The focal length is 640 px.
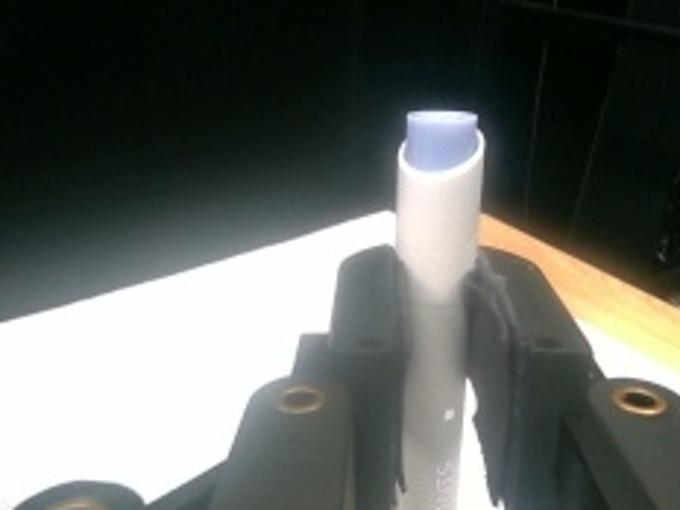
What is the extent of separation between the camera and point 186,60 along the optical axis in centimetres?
86.9

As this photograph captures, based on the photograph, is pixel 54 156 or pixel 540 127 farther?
pixel 540 127

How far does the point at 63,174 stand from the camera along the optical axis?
0.809 metres

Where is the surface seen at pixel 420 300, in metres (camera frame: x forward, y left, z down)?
(0.094, -0.012, 0.007)

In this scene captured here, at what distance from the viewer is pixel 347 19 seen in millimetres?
1036

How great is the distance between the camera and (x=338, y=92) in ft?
3.505

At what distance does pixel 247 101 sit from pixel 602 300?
651mm

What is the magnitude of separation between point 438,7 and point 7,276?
32.93 inches

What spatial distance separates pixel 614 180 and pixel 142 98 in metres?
0.913

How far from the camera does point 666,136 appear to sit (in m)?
1.286

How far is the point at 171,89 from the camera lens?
86.7 cm

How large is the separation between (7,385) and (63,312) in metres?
0.070

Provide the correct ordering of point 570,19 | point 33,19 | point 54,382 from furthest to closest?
point 570,19, point 33,19, point 54,382

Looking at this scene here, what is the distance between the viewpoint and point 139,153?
86.7 centimetres

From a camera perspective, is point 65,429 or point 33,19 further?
point 33,19

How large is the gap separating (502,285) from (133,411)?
0.928 ft

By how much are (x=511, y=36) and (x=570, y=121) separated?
21.5 cm

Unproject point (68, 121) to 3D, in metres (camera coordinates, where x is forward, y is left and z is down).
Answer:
(0.794, 0.324, -0.159)

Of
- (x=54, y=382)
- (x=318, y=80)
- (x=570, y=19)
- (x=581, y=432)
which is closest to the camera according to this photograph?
(x=581, y=432)

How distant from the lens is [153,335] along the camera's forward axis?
1.265 ft

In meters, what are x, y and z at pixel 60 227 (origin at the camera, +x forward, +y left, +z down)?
(0.829, 0.351, -0.034)

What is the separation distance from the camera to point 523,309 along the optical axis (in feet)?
0.266

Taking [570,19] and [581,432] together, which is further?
[570,19]
